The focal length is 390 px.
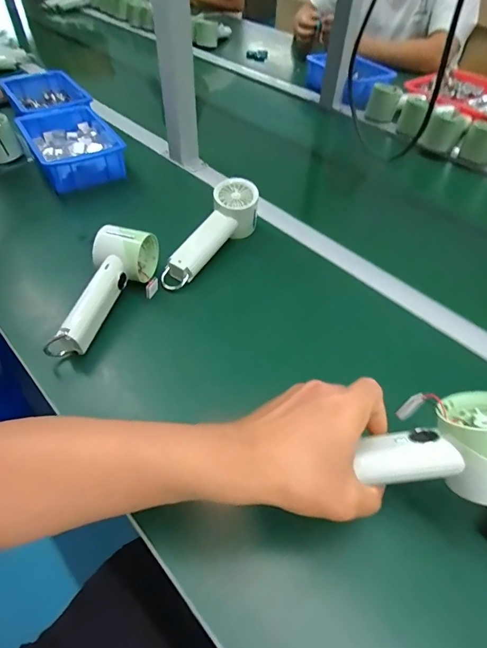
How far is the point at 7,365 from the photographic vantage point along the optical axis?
0.96 m

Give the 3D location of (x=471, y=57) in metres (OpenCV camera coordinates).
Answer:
(1.174, -1.370, 2.016)

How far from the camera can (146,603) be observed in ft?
1.56

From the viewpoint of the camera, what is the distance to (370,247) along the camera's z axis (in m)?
1.10

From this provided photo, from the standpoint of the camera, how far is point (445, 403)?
318 millimetres

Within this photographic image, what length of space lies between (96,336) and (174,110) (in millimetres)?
418

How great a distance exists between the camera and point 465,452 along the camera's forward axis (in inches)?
11.01

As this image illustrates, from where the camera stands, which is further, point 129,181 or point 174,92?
point 129,181

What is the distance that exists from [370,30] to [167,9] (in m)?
1.09

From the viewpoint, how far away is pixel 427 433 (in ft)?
1.00

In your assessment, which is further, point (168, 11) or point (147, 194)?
point (147, 194)

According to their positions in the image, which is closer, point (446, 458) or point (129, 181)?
point (446, 458)

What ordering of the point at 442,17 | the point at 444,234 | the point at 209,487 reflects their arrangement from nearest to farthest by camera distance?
the point at 209,487 → the point at 444,234 → the point at 442,17

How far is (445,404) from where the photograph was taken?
1.041 ft

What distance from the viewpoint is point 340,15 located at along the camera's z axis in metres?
0.80

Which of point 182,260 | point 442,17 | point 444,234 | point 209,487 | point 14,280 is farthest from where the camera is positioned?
point 442,17

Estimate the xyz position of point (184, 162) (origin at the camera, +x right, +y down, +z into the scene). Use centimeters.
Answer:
(-11.2, -30.7, 74.2)

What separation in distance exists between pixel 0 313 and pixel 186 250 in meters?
0.42

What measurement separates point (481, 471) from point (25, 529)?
32.3 centimetres

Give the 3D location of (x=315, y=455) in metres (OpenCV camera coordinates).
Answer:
(0.048, 0.087, 0.260)

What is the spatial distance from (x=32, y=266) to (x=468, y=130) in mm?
881

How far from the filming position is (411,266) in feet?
3.31

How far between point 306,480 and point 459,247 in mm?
823
